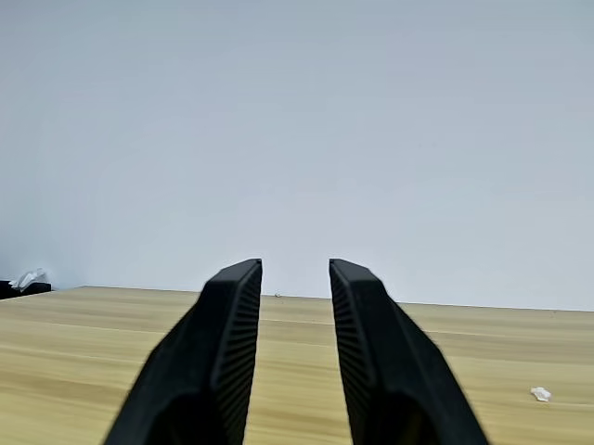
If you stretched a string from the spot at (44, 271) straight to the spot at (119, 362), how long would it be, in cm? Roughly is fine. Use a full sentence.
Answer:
The segment joining the spot at (44, 271) and the spot at (119, 362) has a length of 72 cm.
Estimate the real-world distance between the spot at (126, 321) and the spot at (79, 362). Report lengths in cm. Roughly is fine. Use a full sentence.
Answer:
The real-world distance between the spot at (126, 321) and the spot at (79, 362) is approximately 18 cm.
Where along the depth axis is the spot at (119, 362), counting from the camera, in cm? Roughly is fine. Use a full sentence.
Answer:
From the viewpoint of this photo, the spot at (119, 362) is 40 cm away.
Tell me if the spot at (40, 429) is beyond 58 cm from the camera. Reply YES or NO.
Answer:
NO
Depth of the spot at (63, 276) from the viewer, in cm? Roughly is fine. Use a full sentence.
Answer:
The spot at (63, 276) appears at a camera distance of 86 cm.
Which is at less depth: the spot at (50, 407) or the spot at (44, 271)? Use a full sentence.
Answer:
Of the spot at (50, 407) and the spot at (44, 271), the lower depth value goes to the spot at (50, 407).
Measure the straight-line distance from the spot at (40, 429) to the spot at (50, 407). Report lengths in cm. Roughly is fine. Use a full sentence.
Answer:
The estimated distance from the spot at (50, 407) to the spot at (40, 429) is 4 cm.
